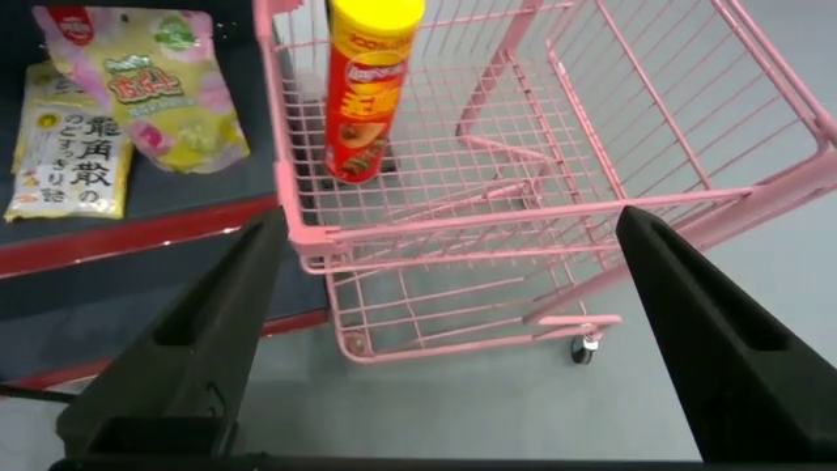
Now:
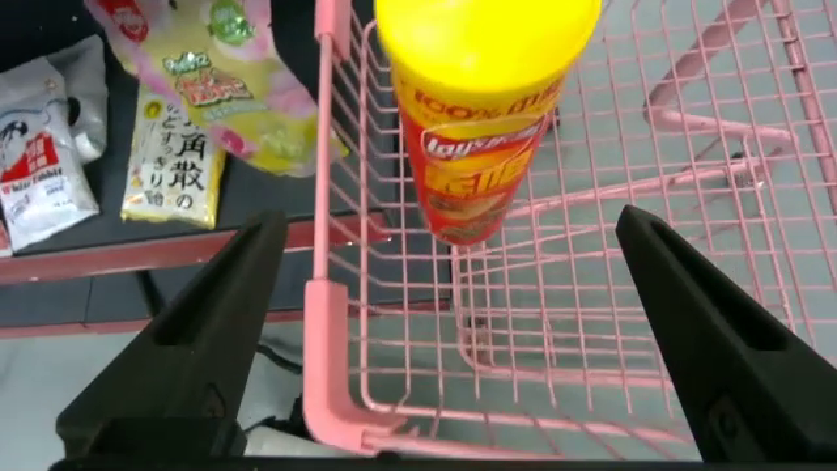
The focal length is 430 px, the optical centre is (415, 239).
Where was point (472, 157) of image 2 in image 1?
[371, 83]
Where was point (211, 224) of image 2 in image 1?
[118, 215]
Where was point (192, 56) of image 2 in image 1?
[135, 58]
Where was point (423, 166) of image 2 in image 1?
[343, 94]
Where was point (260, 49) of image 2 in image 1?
[200, 54]
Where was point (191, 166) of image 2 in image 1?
[96, 166]
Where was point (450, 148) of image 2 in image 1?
[362, 73]
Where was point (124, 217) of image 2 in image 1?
[11, 217]
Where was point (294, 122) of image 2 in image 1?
[213, 118]
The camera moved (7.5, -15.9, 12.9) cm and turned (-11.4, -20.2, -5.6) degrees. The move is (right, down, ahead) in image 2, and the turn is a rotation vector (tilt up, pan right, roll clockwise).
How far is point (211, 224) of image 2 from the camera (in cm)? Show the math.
In image 1: (118, 215)
Lens distortion: small
Corrected for the turn = (118, 215) rotated by (11.4, 20.2, 5.6) degrees = (305, 118)
Disparity in y = 118 - 224 = -106 px
Pixels from centre = 118 - 239 = -121 px
Depth = (focal length * move down - pixels from centre * move ahead) / disparity = (430 * (-15.9) - (-121) * 12.9) / (-106) = (-6837 - (-1560.9)) / (-106) = -5276.1 / (-106) = 49.8 cm
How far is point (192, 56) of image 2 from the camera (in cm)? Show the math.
In image 1: (135, 58)
Lens distortion: small
Corrected for the turn = (135, 58) rotated by (11.4, 20.2, 5.6) degrees = (320, -37)
Disparity in x = 320 - 192 = 128 px
Pixels from centre = 320 - 415 = -95 px
Depth = (focal length * move right - pixels from centre * move ahead) / disparity = (430 * 7.5 - (-95) * 12.9) / 128 = (3225 - (-1225.5)) / 128 = 4450.5 / 128 = 34.8 cm
